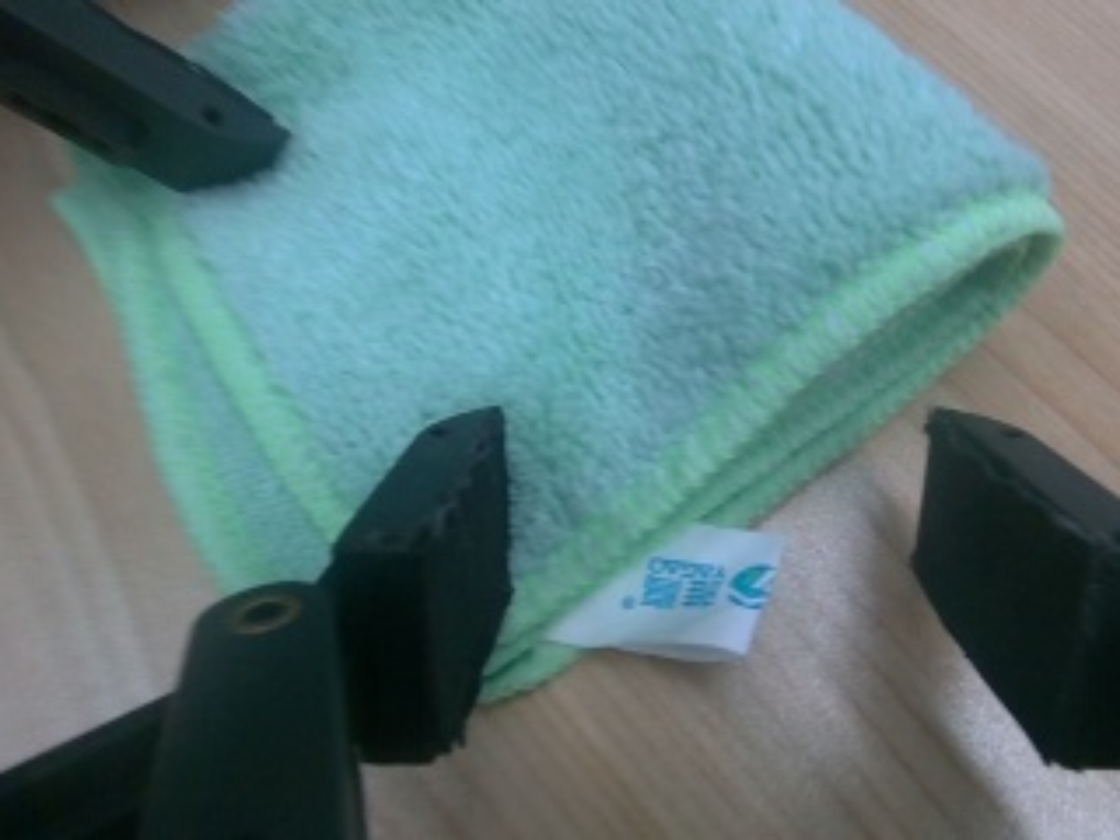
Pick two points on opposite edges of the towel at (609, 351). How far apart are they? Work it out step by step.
Physical size ~ 11.6 cm
Edges: (131, 351), (964, 351)
Size in pixels = 964 - 131 = 833 px
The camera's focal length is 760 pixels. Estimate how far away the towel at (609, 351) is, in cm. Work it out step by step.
Depth = focal length * physical size / size in pixels = 760 * 11.6 / 833 = 10.6 cm
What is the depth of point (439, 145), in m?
0.12
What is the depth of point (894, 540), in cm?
11.3
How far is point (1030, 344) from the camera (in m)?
0.12
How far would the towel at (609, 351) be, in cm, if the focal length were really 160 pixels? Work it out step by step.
Depth = focal length * physical size / size in pixels = 160 * 11.6 / 833 = 2.2 cm
